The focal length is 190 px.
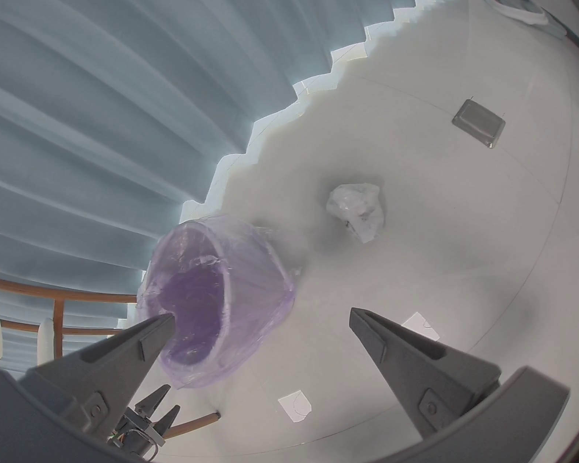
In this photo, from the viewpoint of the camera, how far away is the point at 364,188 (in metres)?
0.354

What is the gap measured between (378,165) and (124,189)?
69.9cm

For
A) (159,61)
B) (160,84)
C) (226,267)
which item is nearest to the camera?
(226,267)

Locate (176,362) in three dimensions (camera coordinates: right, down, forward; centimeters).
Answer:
(-15.7, 19.4, 21.4)

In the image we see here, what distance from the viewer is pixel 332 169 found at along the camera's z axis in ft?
1.479

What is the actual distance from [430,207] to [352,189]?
167mm

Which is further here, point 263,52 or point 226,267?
point 263,52

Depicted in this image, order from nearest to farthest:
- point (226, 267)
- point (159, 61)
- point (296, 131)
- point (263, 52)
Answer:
1. point (226, 267)
2. point (159, 61)
3. point (263, 52)
4. point (296, 131)

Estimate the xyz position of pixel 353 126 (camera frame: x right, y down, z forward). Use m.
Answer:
(0.174, -0.270, 0.449)

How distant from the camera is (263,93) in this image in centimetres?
47.7

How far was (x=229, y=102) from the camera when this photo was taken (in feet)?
1.525

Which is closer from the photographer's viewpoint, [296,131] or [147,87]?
[147,87]

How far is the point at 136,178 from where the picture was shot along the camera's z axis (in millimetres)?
453

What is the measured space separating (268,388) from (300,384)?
0.288ft

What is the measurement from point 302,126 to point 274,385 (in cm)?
69.6

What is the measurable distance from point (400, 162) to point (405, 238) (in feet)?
0.553

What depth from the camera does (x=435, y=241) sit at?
319mm

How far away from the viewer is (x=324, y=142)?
477 mm

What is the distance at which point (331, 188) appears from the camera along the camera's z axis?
1.447ft

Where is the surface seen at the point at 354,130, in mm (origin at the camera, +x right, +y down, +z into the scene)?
(174, -256, 446)

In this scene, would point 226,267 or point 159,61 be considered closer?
point 226,267

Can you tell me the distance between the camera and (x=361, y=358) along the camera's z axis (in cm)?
32.4

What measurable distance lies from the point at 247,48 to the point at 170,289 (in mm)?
553
